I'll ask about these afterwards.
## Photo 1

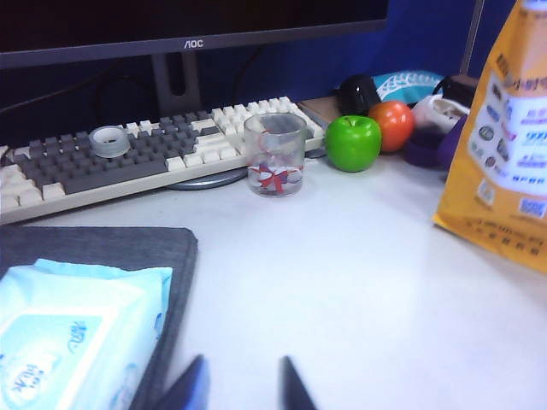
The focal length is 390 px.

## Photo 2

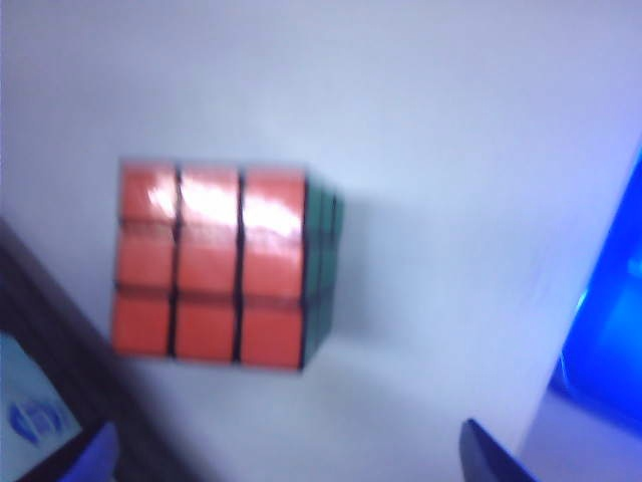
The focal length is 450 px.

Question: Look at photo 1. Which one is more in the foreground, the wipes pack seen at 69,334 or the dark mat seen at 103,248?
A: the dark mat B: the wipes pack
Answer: B

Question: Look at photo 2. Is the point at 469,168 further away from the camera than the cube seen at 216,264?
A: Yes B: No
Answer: A

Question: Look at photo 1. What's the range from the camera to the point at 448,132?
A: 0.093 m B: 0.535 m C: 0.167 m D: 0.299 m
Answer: B

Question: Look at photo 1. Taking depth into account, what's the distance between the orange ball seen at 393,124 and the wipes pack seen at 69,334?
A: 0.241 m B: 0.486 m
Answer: B

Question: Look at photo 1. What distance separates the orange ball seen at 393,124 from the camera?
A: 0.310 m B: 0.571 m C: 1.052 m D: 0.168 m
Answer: B

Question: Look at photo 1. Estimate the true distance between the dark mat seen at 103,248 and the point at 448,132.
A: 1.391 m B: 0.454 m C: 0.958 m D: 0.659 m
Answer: B

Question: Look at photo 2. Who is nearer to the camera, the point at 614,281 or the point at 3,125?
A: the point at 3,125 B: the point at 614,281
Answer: B

